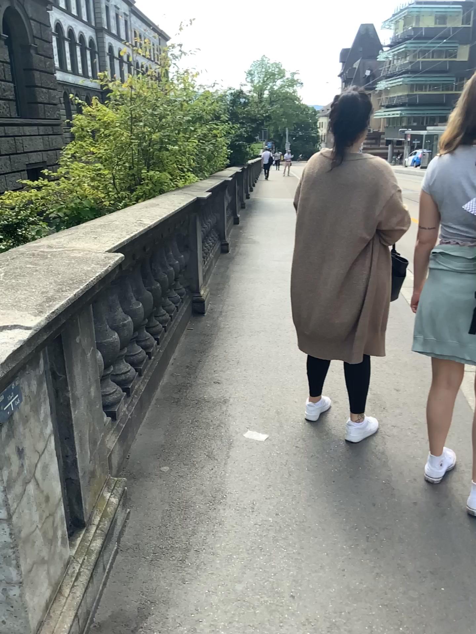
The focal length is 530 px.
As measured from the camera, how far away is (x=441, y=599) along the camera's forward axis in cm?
174

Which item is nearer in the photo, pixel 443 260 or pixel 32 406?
pixel 32 406

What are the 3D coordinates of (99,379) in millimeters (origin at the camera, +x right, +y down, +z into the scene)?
(-642, 321, 2455)

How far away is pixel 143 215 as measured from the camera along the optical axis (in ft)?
9.55

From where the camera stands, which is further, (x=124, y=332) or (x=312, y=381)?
(x=124, y=332)

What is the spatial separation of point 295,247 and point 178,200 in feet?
5.59

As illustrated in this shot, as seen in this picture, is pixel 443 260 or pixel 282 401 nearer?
pixel 443 260

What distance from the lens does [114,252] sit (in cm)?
189

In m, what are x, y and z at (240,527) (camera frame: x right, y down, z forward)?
(0.01, 0.85, 2.06)

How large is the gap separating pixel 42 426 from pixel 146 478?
1.01m

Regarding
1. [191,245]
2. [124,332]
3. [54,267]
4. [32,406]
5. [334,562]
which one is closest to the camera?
[32,406]

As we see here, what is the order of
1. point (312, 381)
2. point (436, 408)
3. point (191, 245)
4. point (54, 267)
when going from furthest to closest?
point (191, 245) > point (312, 381) > point (436, 408) > point (54, 267)

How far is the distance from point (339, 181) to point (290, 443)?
130 cm

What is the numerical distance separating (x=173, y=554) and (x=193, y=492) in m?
0.36

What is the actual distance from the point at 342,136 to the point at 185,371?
6.08ft

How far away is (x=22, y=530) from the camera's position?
133 cm

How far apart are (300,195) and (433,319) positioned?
0.87 m

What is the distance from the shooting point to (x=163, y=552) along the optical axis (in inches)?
76.2

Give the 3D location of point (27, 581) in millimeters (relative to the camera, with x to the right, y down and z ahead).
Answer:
(-544, 706, 1367)

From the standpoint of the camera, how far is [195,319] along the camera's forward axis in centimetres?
461

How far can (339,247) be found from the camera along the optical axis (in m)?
2.37

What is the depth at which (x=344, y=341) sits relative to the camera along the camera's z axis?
101 inches

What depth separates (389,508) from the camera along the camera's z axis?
2189 mm
